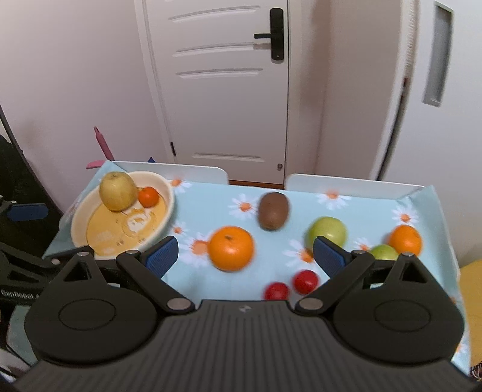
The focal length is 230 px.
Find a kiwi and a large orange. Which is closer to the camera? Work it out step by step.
Kiwi: pixel (273, 215), depth: about 32.5 cm
Large orange: pixel (230, 248), depth: about 26.7 cm
Depths: 26.7 < 32.5
Answer: large orange
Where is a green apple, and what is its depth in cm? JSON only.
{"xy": [327, 230], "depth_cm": 27.4}
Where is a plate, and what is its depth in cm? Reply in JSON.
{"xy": [169, 196], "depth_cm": 36.2}
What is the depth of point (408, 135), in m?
0.342
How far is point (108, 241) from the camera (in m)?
0.319
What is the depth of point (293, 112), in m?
1.166
